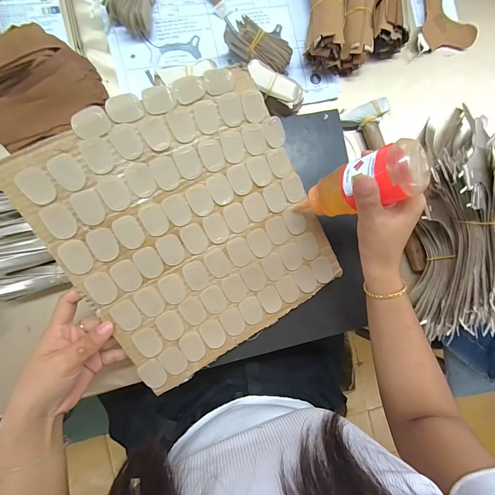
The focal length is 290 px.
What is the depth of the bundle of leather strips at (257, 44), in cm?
38.9
